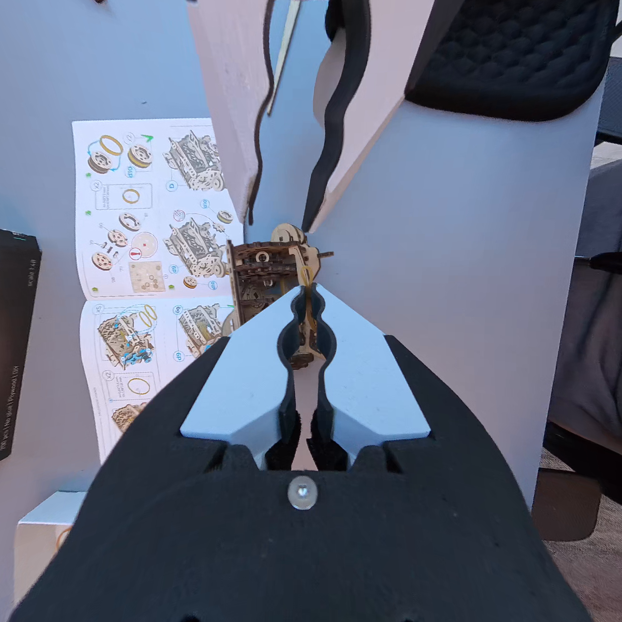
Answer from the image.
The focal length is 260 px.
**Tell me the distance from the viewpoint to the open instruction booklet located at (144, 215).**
That's 22.4 cm.

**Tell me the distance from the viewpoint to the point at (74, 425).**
That's 23.6 cm.

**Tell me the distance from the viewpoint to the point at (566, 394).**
That's 27.8 cm.

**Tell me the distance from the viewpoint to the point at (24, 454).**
That's 23.7 cm.

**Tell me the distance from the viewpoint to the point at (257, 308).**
That's 17.0 cm.

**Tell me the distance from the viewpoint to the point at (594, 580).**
That's 103.6 cm.

